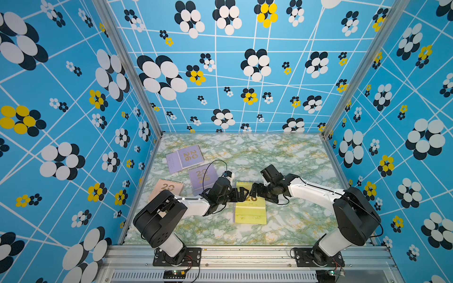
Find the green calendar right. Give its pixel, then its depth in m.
(253, 210), 0.871 m
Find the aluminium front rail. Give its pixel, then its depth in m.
(219, 264), 0.745 m
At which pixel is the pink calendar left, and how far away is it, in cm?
(175, 187), 95.8 cm
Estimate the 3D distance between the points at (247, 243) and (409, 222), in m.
0.651
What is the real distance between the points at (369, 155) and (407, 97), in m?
0.303
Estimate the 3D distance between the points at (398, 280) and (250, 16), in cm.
126.3
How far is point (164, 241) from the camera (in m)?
0.478
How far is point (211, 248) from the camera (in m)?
0.787
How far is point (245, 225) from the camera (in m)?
0.841
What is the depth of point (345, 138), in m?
1.061
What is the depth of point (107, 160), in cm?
76.4
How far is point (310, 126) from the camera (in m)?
1.225
